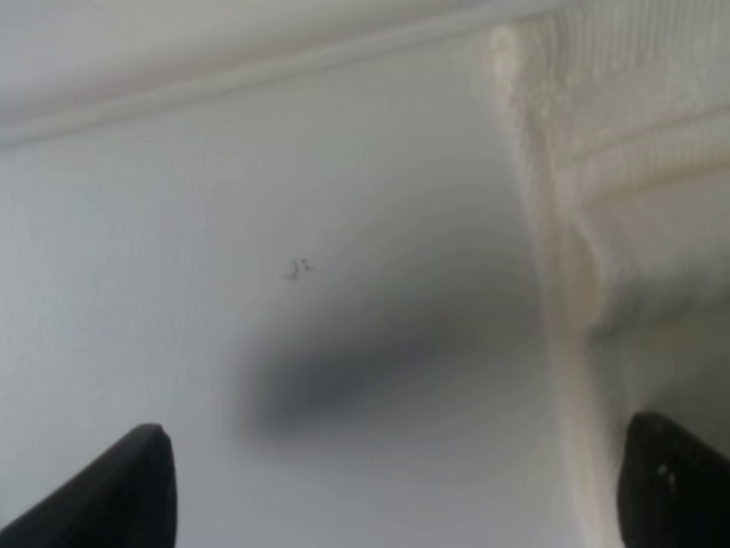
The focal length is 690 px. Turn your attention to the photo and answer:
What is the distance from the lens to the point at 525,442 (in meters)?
0.132

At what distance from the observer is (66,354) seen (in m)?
0.125

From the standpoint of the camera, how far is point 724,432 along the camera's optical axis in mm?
126

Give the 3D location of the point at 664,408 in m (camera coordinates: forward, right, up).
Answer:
(0.125, 0.054, -0.025)

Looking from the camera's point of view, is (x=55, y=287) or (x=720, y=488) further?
(x=55, y=287)

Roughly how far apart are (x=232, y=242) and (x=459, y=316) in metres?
0.042

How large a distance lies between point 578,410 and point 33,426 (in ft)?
0.329

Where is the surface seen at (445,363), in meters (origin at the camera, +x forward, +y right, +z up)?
(0.127, 0.015, -0.017)

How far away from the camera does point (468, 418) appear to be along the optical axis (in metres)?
0.130

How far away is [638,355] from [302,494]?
2.65 inches

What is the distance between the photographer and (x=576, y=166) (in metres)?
0.115

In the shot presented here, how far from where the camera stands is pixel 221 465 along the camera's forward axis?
0.132 metres

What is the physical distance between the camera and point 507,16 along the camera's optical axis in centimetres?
10.8

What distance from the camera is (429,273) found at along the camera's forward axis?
12.1 cm

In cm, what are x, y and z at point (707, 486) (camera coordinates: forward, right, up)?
(8.1, 4.0, -2.5)

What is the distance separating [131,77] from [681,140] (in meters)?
0.088

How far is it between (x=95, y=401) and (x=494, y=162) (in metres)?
0.083

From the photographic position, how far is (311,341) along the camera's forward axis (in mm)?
125

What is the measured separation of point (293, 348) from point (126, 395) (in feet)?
0.105

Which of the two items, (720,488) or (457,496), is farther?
(457,496)
